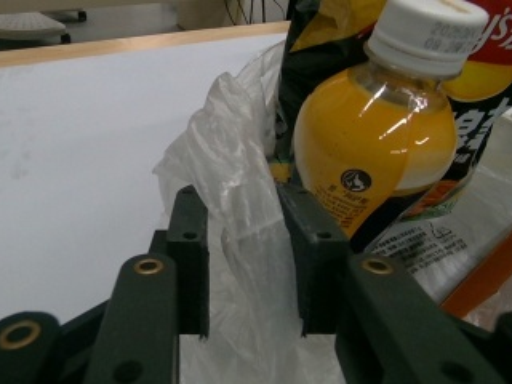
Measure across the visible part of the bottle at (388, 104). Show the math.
True size ~ 4.9 cm
Endpoints: (347, 70), (451, 157)
Size in the image = sqrt((451 - 347)**2 + (157 - 70)**2) = 136 px
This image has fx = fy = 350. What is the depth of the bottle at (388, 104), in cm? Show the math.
Depth = focal length * true size / size in the image = 350 * 4.9 / 136 = 12.6 cm
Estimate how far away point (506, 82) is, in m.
0.147
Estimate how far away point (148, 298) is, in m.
0.062
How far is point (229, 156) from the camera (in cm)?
10.8
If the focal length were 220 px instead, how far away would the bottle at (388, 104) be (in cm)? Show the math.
Depth = focal length * true size / size in the image = 220 * 4.9 / 136 = 7.9 cm
